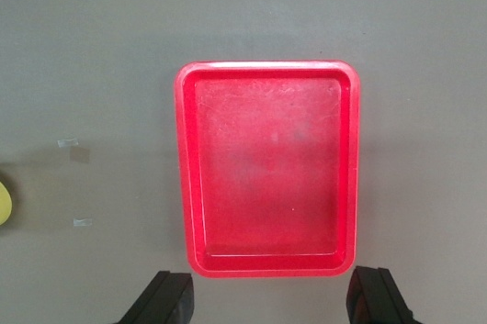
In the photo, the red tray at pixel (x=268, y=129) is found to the left of the gripper.
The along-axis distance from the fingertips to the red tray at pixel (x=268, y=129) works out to 39 cm.
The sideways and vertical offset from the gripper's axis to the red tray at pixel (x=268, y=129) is 3 cm left and 7 cm up.
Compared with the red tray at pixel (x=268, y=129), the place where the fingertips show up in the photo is lower.
